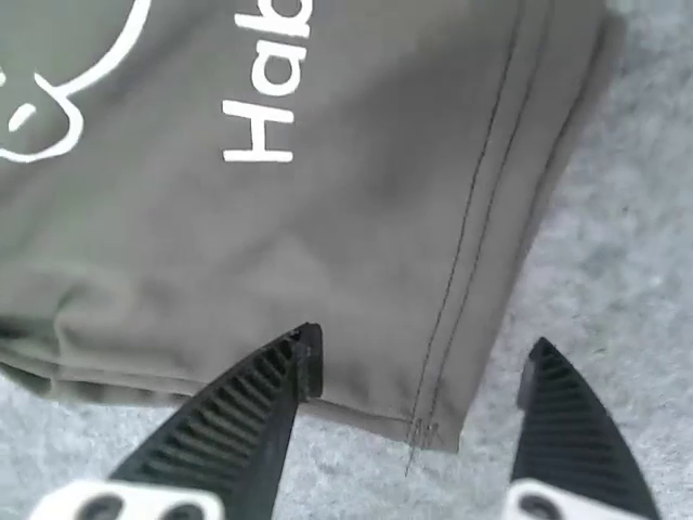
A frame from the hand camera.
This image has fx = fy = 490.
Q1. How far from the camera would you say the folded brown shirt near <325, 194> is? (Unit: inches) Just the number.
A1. 6.2

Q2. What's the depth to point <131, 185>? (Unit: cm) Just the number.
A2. 15.8

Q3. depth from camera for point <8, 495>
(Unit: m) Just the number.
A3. 0.243

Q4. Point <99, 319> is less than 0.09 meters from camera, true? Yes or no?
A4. No.

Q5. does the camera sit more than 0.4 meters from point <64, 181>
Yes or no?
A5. No.

